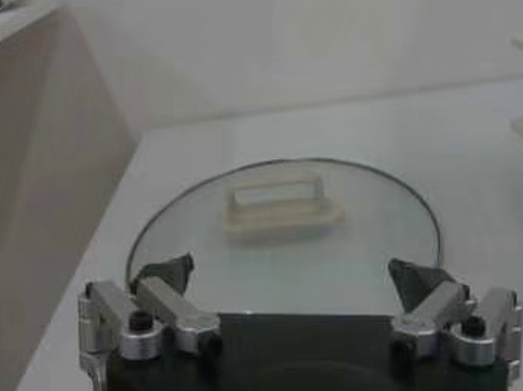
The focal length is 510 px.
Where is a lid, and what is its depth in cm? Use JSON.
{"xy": [290, 227], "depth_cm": 47.9}
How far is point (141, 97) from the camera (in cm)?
71.8
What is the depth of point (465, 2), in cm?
66.0
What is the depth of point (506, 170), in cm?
51.3
